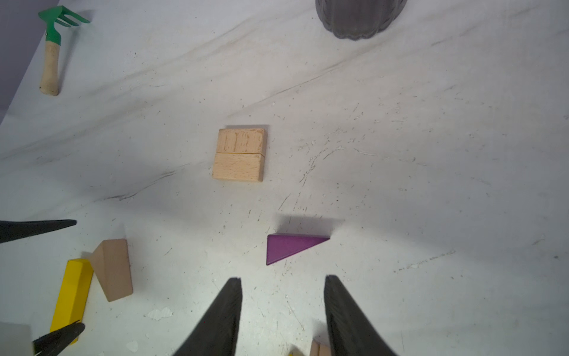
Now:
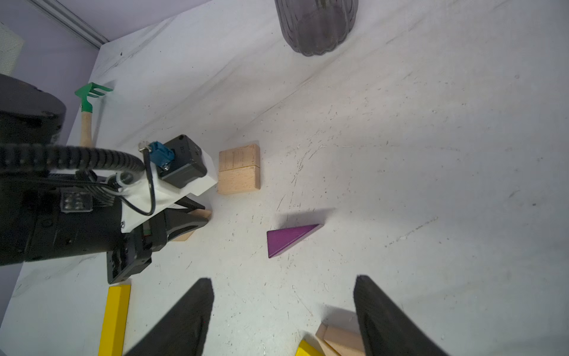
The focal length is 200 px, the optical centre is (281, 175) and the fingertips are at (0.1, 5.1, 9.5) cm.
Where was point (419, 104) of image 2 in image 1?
[456, 124]
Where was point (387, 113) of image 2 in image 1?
[420, 126]
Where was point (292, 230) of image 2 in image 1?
[297, 239]
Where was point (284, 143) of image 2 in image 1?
[297, 134]
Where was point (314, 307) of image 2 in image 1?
[307, 321]
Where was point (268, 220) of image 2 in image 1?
[267, 219]
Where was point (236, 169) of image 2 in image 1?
[237, 154]
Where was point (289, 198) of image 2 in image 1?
[295, 199]
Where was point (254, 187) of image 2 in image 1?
[257, 179]
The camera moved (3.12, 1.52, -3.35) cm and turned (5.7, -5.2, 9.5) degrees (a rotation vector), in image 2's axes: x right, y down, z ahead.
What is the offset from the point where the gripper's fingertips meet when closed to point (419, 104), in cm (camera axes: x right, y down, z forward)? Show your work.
In image 1: (456, 124)
Lens distortion: small
Without the rotation = (456, 124) rotated by (-5.7, 5.2, -9.5) degrees = (475, 110)
Disparity in x = 475 - 419 = 56 px
Pixels from centre = 475 - 281 = 194 px
Depth = (focal length · move right - pixels from centre · move ahead) / disparity = (200 · 3.12 - 194 · (-3.35)) / 56 = (624 - (-649.9)) / 56 = 1273.9 / 56 = 22.7 cm
Right of the camera ≈ 15.7 cm
Down from the camera ≈ -7.4 cm
From the fingertips = (right, down, depth) - fingertips = (15.7, -7.4, 22.7) - (0.1, 5.1, 9.5) = (15.6, -12.5, 13.2) cm
If I closed now, would that point be between the fingertips? no
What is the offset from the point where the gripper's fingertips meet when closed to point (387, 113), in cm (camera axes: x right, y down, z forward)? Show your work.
In image 1: (420, 126)
Lens distortion: small
Without the rotation = (420, 126) rotated by (-5.7, 5.2, -9.5) degrees = (436, 119)
Disparity in x = 436 - 387 = 49 px
Pixels from centre = 436 - 281 = 155 px
Depth = (focal length · move right - pixels from centre · move ahead) / disparity = (200 · 3.12 - 155 · (-3.35)) / 49 = (624 - (-519.25)) / 49 = 1143.25 / 49 = 23.3 cm
Right of the camera ≈ 12.4 cm
Down from the camera ≈ -6.7 cm
From the fingertips = (right, down, depth) - fingertips = (12.4, -6.7, 23.3) - (0.1, 5.1, 9.5) = (12.3, -11.8, 13.8) cm
If I closed now, would that point be between the fingertips? no
